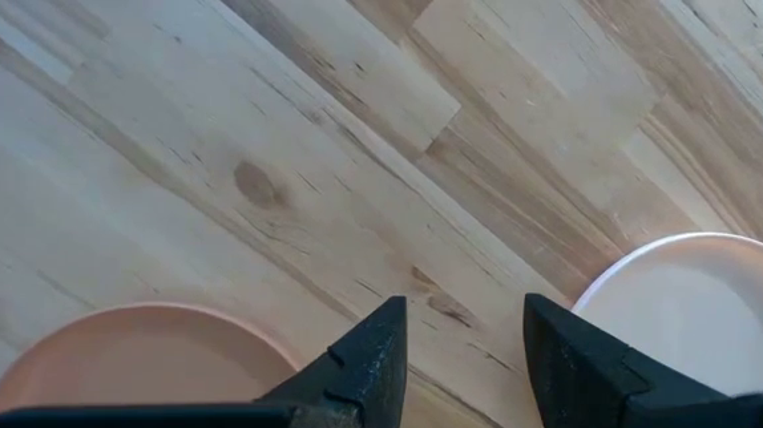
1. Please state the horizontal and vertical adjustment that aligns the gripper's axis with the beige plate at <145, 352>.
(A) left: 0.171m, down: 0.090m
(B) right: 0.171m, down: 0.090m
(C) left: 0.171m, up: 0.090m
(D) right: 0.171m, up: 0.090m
A
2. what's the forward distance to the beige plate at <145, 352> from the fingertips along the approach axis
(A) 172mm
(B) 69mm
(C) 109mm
C
